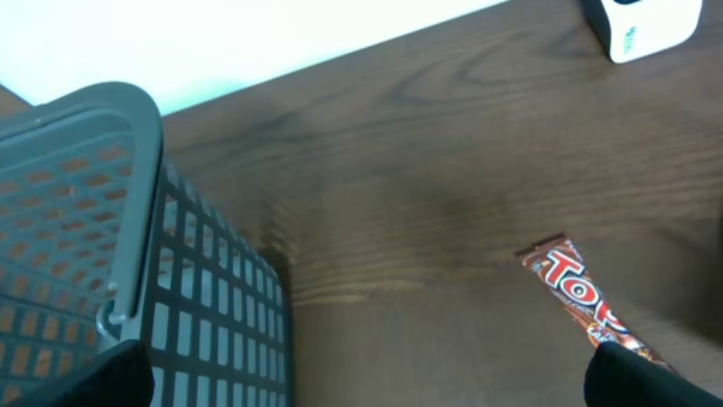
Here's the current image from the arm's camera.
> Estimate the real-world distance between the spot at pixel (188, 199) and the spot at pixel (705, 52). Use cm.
54.3 cm
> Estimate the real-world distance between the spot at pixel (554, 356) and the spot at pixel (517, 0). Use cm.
45.1 cm
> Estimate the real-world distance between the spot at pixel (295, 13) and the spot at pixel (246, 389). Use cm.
46.3 cm
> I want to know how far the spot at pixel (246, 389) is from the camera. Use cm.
35.9 cm
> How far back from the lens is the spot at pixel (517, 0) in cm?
60.3 cm
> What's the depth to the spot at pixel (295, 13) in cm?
60.2 cm
